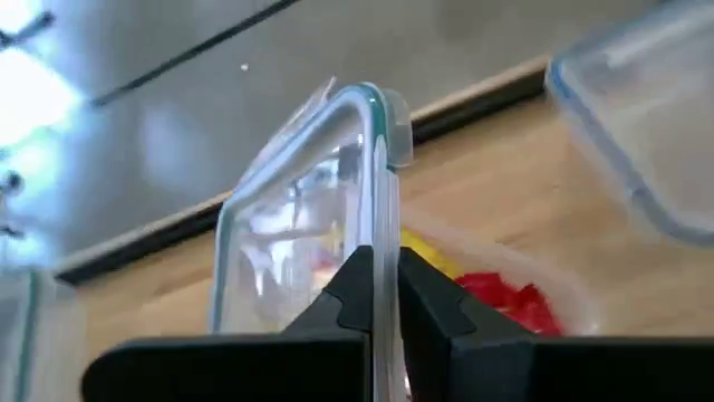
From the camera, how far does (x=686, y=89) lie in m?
0.305

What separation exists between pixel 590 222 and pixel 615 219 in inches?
0.70

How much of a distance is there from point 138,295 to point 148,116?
4.782 feet

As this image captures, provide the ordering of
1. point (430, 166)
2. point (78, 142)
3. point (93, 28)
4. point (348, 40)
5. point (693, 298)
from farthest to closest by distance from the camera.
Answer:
1. point (93, 28)
2. point (78, 142)
3. point (348, 40)
4. point (430, 166)
5. point (693, 298)

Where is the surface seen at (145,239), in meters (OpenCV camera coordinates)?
(-0.248, 0.046, 0.427)

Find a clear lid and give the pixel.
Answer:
(301, 212)

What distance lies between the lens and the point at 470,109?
13.92 inches

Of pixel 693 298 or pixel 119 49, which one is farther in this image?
pixel 119 49

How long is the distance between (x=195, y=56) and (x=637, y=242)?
5.998 feet

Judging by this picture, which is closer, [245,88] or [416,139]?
[416,139]

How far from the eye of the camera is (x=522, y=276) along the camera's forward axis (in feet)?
0.973

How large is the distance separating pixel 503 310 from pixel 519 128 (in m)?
0.168

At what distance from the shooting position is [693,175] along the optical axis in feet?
0.920

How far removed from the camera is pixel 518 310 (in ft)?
0.944

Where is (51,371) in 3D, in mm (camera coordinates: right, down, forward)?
(-314, 177, 373)

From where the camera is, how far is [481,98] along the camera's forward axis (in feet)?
1.158

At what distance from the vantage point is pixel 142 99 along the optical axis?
1.676m

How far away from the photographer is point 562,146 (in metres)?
0.322
